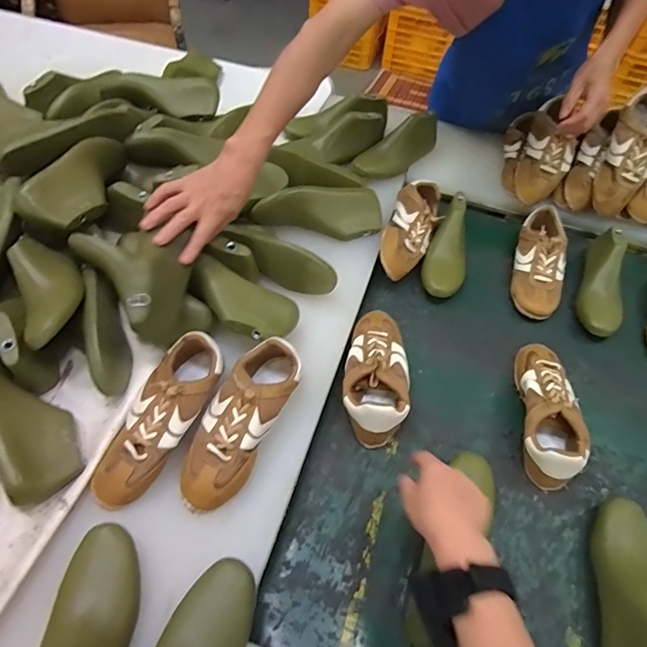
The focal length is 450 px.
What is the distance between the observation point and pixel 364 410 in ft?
1.99

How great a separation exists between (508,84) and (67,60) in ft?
3.47

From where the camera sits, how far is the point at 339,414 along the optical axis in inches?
26.15

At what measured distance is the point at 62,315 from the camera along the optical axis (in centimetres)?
58.4

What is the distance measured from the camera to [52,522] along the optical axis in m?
0.51

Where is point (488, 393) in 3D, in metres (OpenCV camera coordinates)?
(0.259, 0.110, 0.702)

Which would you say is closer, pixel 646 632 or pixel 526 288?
pixel 646 632

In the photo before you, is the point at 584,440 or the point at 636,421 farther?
the point at 636,421

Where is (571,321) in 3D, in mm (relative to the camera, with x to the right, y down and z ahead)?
(445, -3, 801)

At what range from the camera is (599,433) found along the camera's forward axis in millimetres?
668

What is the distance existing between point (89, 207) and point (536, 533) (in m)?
0.78

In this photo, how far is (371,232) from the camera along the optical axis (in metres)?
0.83

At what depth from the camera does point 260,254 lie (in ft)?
2.24

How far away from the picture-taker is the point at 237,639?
0.45 meters

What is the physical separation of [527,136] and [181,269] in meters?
0.75

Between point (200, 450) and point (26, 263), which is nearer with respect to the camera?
point (200, 450)

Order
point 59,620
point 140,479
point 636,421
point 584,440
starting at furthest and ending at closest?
1. point 636,421
2. point 584,440
3. point 140,479
4. point 59,620

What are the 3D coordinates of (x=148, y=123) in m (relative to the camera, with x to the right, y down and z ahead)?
(-0.334, -0.382, 0.853)

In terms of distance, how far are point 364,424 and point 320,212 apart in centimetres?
37.3

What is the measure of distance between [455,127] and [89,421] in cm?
96.7

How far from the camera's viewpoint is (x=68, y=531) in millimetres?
506

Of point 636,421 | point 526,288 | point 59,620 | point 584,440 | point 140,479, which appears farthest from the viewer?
point 526,288

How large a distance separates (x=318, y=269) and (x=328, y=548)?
1.271 feet
